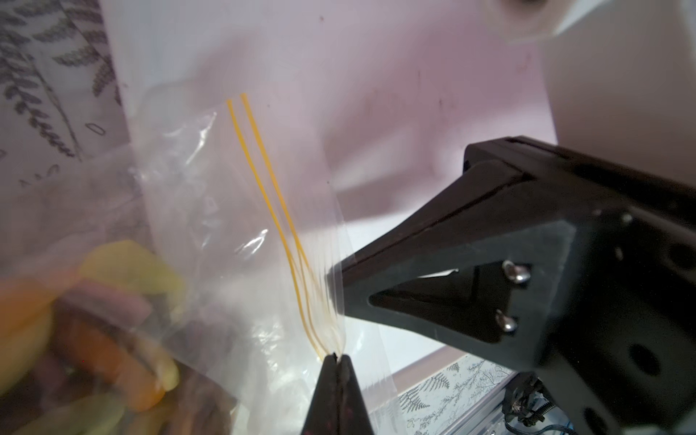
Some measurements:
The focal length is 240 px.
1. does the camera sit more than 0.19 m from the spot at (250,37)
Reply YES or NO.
NO
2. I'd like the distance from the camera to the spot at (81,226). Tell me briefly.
Somewhere near 0.088 m.
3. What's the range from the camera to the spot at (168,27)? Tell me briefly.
About 0.082 m from the camera.
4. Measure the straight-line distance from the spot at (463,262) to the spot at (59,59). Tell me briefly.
Straight line: 0.142 m.
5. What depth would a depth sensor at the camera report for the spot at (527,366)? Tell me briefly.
I'd say 0.087 m.
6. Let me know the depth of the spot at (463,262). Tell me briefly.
Depth: 0.080 m.
